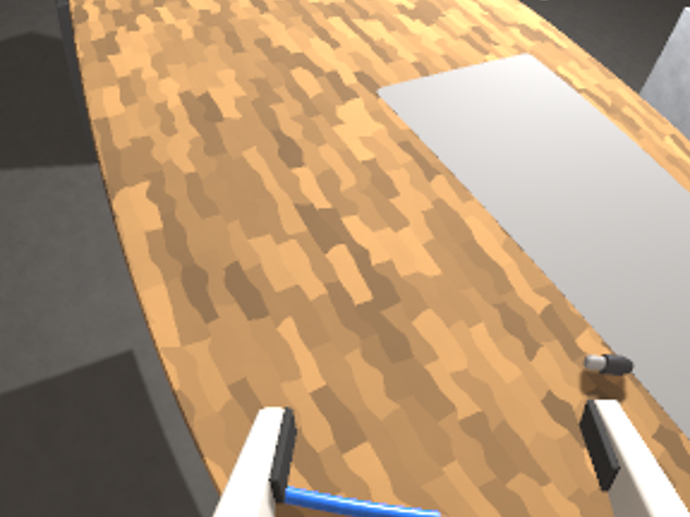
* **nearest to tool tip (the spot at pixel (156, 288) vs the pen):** The pen
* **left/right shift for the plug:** Right by 0.134 meters
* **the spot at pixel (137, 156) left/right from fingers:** Left by 0.211 meters
